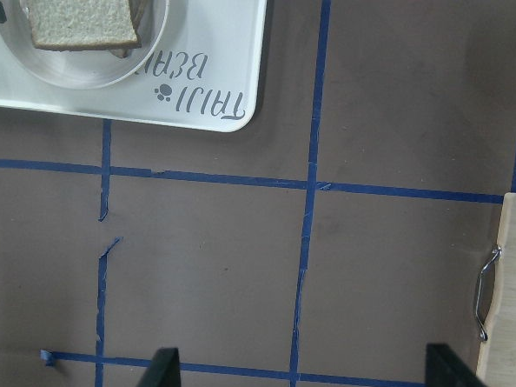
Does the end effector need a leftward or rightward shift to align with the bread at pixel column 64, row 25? left
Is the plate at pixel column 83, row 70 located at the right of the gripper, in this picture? no
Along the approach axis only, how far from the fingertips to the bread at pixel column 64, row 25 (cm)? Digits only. 29.0
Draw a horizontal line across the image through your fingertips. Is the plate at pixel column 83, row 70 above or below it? above
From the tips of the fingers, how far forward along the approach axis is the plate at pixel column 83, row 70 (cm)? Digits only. 33.0
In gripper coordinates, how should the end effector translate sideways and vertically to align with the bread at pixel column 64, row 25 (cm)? 23.0 to the left; 22.0 up
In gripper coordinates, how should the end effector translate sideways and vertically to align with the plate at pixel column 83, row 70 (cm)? 22.9 to the left; 18.3 up
